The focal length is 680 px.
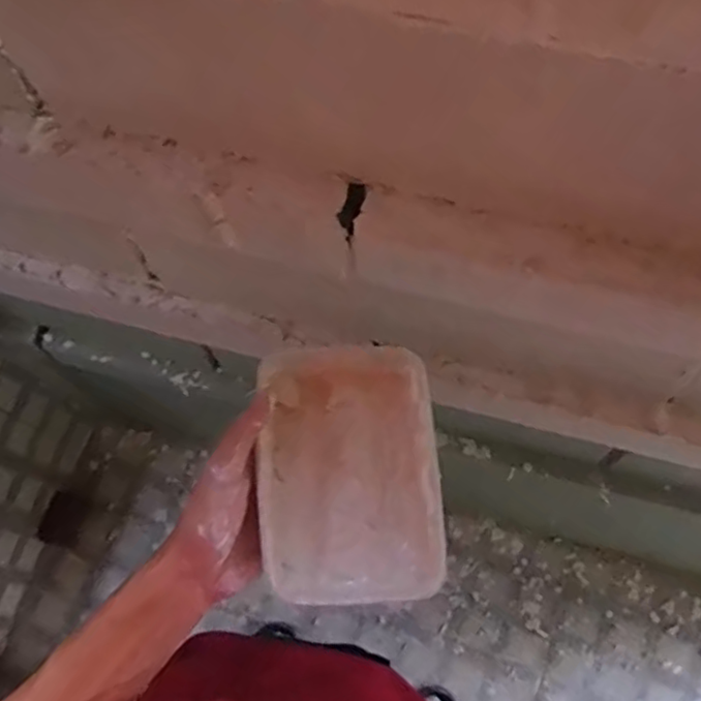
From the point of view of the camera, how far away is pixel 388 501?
1.490 ft

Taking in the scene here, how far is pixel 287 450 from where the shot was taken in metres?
0.47

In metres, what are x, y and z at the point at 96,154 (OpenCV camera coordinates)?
(-0.215, -0.166, 0.607)

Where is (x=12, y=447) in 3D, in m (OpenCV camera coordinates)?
(-0.669, 0.194, 1.379)

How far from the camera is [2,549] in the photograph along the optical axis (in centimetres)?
136.9

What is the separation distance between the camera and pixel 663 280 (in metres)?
0.51

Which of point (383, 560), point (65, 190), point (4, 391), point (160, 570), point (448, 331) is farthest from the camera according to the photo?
point (4, 391)

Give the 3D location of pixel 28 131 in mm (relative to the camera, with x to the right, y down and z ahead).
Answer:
(-280, -189, 624)

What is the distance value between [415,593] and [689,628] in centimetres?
125.0

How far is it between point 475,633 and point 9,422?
3.423ft

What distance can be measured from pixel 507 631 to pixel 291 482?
1136mm

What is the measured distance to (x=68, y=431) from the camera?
4.986 ft

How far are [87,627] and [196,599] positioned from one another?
0.06 meters

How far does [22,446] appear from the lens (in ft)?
4.61

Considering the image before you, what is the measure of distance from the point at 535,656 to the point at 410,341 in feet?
3.07

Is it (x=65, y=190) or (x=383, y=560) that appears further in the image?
(x=65, y=190)

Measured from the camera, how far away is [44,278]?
896mm

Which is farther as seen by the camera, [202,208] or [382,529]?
[202,208]

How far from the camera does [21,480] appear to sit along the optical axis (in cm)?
139.9

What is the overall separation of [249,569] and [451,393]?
419mm

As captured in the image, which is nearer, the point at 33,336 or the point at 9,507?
the point at 33,336

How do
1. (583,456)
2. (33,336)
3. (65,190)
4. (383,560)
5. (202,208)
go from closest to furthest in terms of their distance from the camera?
(383,560) < (202,208) < (65,190) < (583,456) < (33,336)

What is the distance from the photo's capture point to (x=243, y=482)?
42.3 cm
